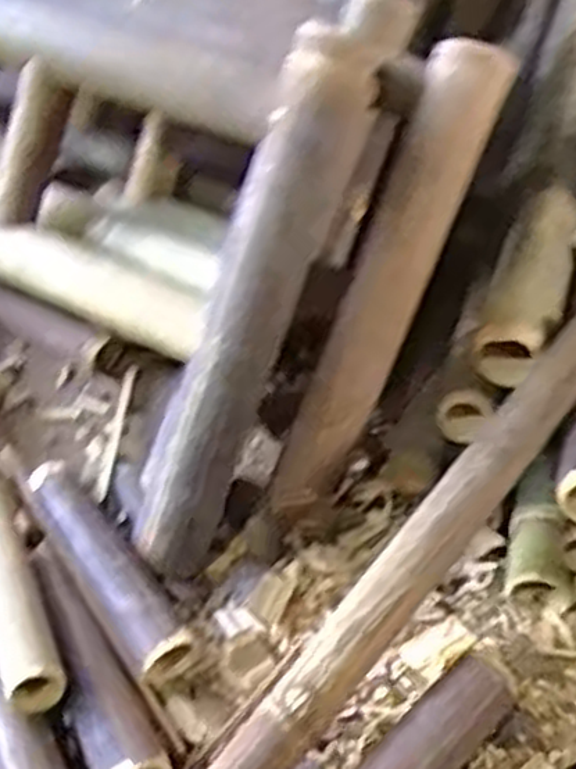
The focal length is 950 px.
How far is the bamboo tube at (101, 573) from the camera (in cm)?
94.6
